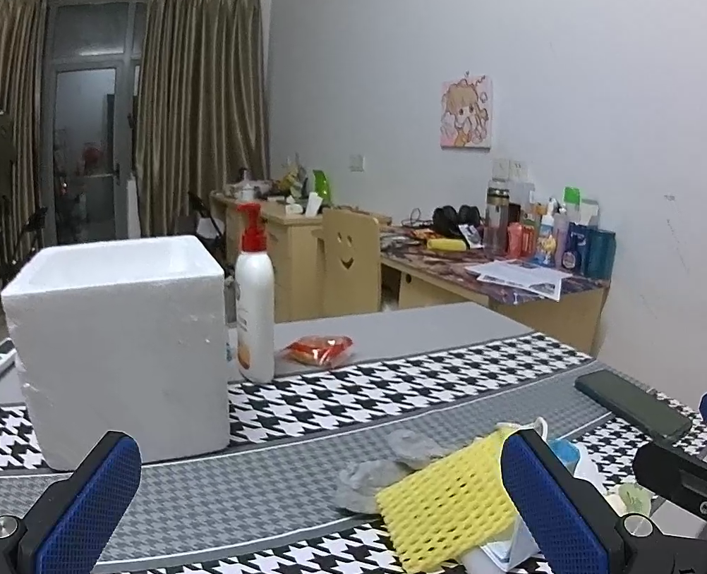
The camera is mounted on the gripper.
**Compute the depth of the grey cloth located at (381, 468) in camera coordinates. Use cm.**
Somewhere near 30.5 centimeters.

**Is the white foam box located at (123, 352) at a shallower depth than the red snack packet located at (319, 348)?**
Yep

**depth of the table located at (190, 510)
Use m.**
Roughly 0.275 meters.

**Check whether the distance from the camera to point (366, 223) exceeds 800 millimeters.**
Yep

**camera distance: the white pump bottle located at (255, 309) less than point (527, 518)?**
Nope

